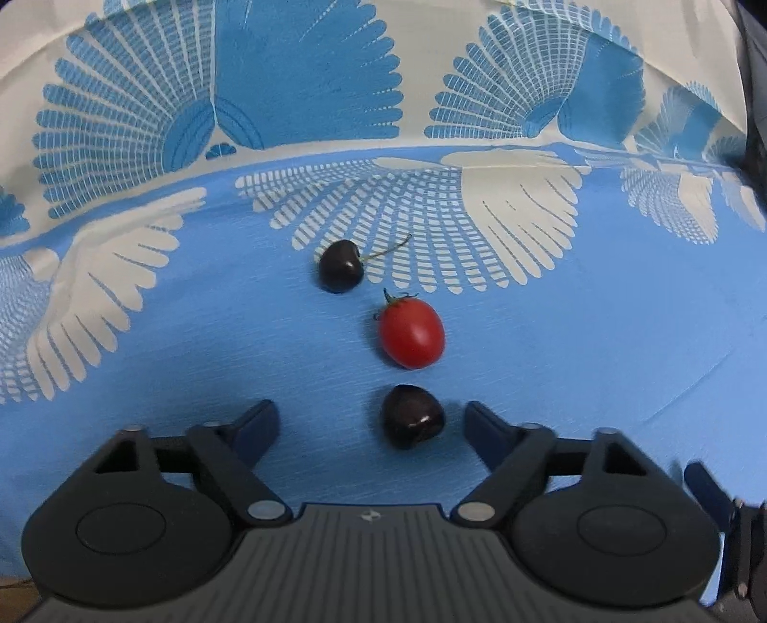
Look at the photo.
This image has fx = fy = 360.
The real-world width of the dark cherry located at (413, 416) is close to 2.5 cm.
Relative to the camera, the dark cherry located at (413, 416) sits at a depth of 14.3 cm.
